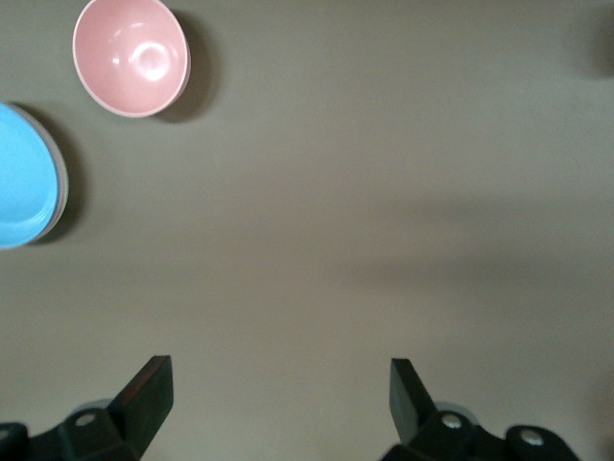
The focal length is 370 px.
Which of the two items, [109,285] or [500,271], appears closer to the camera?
[500,271]

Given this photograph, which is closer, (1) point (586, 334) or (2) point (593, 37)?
(2) point (593, 37)

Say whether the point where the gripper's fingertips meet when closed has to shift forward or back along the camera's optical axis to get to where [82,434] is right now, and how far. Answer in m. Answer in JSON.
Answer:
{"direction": "back", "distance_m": 0.065}

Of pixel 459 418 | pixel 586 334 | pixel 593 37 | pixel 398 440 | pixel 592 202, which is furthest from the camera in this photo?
pixel 398 440

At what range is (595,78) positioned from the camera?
0.44 m

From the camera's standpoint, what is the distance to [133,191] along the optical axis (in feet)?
1.69

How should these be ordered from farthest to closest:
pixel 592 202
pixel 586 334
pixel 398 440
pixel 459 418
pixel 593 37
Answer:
pixel 398 440 > pixel 586 334 > pixel 592 202 > pixel 593 37 > pixel 459 418

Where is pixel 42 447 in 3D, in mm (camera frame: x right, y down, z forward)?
(-73, 59, 100)

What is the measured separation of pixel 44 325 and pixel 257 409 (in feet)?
1.19

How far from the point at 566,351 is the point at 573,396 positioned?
0.252ft

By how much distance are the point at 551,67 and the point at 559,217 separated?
18.7 cm

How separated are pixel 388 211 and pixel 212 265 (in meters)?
0.26

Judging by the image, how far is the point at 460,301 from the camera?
52.0 centimetres

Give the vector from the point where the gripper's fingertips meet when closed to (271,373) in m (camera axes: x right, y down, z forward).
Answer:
(-0.047, 0.157, 0.406)

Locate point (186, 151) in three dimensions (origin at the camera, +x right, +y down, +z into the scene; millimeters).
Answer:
(-165, -108, 496)

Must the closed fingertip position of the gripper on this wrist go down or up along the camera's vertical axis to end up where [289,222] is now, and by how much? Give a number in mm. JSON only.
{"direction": "up", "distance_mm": 73}

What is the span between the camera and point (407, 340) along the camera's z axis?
0.54 metres

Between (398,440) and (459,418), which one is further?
(398,440)

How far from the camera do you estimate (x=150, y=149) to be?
50.0 centimetres

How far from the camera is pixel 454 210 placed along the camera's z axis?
0.49m

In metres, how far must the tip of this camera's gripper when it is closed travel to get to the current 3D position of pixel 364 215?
0.35

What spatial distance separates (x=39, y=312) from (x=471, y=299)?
2.137 ft

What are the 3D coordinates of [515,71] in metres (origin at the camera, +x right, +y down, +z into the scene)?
(0.250, -0.194, 0.445)

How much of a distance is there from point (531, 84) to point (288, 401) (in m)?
0.56

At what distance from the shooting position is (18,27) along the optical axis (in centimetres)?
47.3

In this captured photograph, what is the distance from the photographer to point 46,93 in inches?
19.32

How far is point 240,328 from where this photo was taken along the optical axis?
0.56m
